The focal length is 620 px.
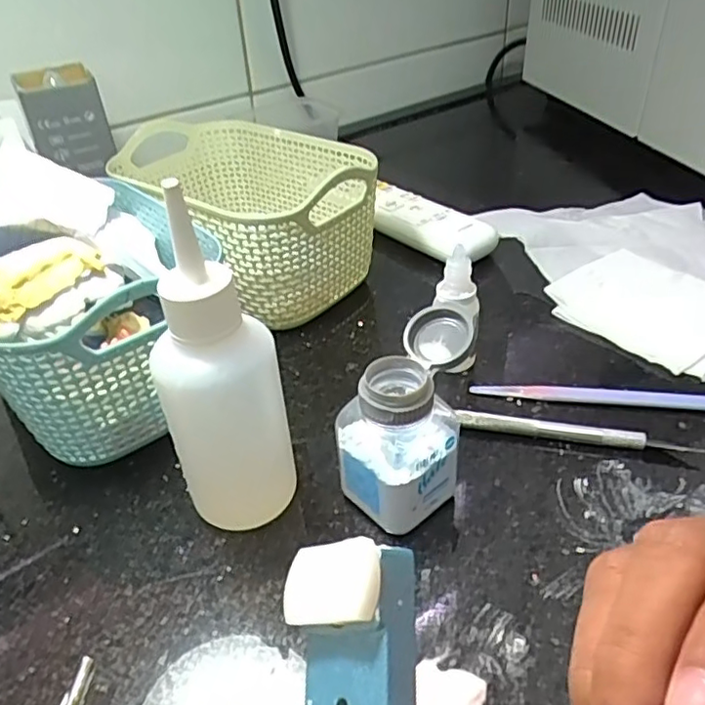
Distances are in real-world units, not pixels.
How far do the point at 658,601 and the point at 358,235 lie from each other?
28.8cm

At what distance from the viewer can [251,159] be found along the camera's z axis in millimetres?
461

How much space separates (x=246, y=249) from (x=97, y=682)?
21.4 cm

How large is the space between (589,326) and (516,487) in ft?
0.442

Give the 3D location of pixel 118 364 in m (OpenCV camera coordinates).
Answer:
(-0.103, 0.005, 0.273)

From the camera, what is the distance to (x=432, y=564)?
254 millimetres

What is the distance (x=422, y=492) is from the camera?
0.840 feet

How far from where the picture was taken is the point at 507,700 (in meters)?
0.212

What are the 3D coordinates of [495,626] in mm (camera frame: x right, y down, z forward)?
(53, 102, 233)

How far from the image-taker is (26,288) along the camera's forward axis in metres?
0.263

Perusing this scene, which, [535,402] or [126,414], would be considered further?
[535,402]

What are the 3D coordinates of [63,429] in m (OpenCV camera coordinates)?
(-0.131, 0.035, 0.282)

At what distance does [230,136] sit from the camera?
459mm

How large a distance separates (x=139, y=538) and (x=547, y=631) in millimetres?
172

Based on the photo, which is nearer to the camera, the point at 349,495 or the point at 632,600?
the point at 632,600

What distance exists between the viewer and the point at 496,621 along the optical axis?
234 mm

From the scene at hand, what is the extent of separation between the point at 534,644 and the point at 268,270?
0.227m

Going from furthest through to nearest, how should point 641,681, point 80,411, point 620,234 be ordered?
point 620,234
point 80,411
point 641,681

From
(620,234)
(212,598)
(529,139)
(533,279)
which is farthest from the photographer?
(529,139)

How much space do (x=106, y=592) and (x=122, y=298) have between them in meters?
0.120

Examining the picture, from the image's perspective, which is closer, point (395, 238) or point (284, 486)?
point (284, 486)

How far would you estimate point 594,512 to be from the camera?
0.270m

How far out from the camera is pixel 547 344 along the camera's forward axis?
0.369 metres
